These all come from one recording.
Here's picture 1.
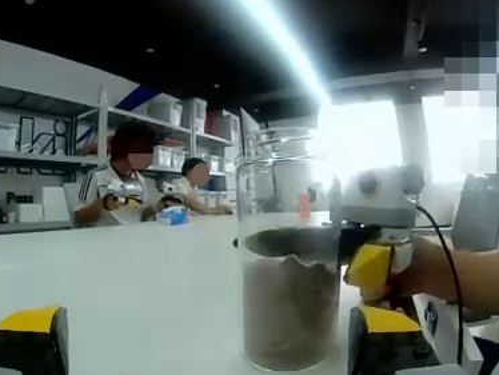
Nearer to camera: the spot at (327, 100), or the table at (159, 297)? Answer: the table at (159, 297)
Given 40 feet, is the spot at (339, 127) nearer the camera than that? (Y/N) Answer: Y
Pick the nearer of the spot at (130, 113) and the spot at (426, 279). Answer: the spot at (426, 279)
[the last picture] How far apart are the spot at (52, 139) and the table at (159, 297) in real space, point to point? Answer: 9.2 feet
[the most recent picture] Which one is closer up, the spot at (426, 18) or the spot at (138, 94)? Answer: the spot at (426, 18)
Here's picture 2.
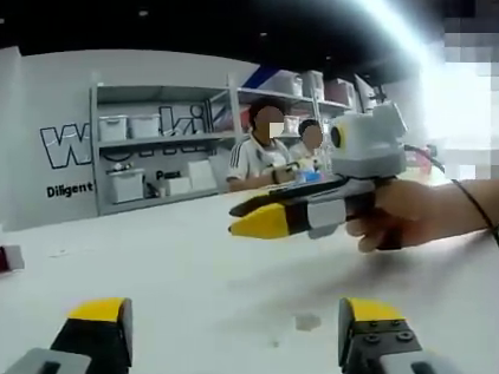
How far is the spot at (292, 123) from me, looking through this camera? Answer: 11.2 feet
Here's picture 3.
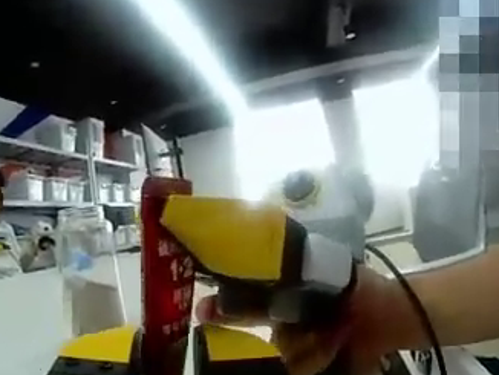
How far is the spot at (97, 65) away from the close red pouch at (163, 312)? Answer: 12.1 feet
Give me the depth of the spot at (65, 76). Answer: 10.2 feet
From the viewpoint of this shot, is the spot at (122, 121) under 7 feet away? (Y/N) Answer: N
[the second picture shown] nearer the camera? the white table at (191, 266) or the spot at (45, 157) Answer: the white table at (191, 266)
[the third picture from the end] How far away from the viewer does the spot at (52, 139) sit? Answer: 7.7 feet
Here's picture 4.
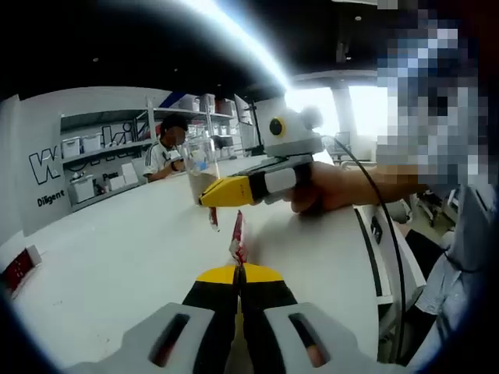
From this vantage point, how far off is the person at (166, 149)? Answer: 4.3 feet
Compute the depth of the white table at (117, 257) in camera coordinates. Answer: 0.6 feet
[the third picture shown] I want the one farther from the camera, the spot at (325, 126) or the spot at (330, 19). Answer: the spot at (325, 126)
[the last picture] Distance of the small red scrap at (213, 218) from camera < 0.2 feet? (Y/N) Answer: N
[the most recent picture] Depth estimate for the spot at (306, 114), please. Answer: 0.6 feet
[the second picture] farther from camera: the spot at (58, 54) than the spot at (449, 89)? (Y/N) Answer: N
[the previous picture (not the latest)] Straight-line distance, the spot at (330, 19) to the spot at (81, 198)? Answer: 11.1 feet
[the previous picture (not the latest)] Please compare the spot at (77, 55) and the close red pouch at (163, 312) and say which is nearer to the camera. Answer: the close red pouch at (163, 312)
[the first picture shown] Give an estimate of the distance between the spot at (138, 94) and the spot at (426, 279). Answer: 12.8 feet
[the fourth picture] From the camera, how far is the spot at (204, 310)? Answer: 0.2 feet
